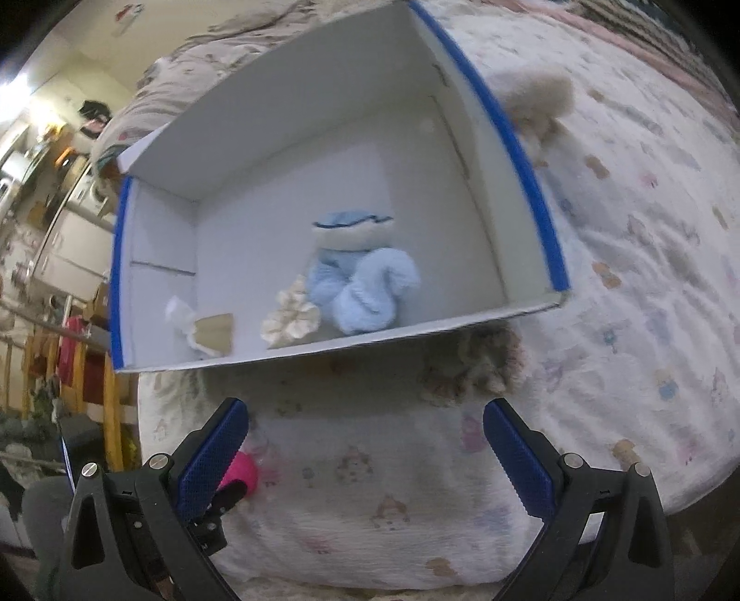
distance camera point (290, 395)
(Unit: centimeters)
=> 23 centimeters
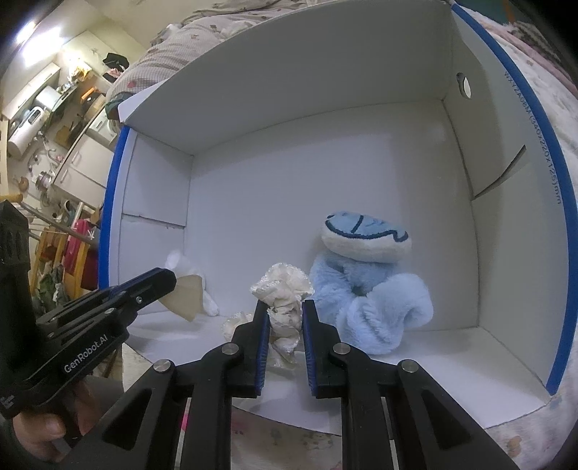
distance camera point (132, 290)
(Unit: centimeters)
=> 12 centimeters
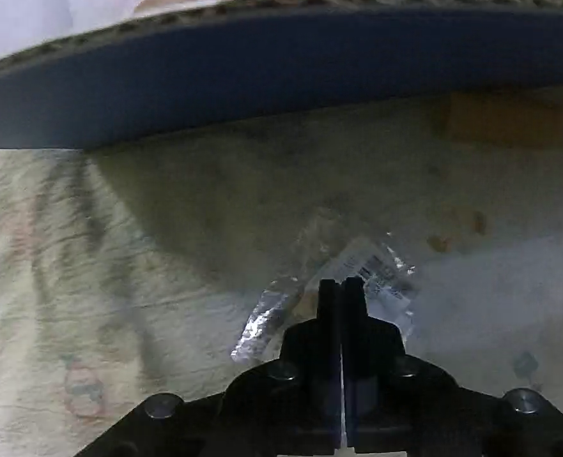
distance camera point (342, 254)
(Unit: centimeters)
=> 13 centimeters
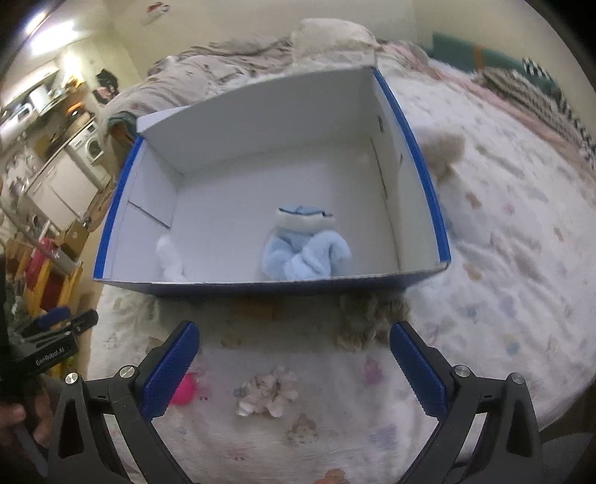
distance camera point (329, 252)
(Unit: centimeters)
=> 19 centimeters
